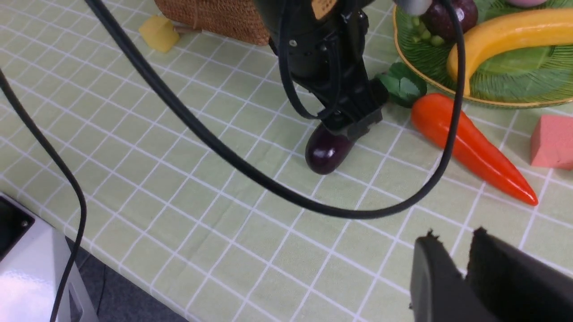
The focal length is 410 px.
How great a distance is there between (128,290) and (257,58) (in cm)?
105.9

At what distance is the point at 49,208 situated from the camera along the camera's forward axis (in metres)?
0.501

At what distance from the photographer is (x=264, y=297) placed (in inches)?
15.21

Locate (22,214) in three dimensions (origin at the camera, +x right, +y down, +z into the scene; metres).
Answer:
(-0.334, 0.057, 0.499)

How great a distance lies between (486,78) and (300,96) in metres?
0.212

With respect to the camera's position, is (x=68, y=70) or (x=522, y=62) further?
(x=68, y=70)

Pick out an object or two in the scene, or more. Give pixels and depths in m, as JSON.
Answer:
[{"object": "banana", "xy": [506, 33], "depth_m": 0.413}]

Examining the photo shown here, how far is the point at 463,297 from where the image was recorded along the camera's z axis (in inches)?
3.26

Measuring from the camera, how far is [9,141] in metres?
0.580

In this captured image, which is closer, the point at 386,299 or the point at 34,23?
the point at 386,299

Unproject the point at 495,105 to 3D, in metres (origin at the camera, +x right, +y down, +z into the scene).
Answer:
(0.193, -0.061, 0.394)

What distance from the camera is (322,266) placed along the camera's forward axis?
15.28 inches

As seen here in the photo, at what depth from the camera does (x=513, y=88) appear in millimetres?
439

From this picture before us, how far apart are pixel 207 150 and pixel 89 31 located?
0.360 metres

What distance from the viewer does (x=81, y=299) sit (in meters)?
0.529

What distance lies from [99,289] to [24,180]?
94.4cm

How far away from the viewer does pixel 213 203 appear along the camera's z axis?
0.451 m

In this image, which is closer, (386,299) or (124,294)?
(386,299)
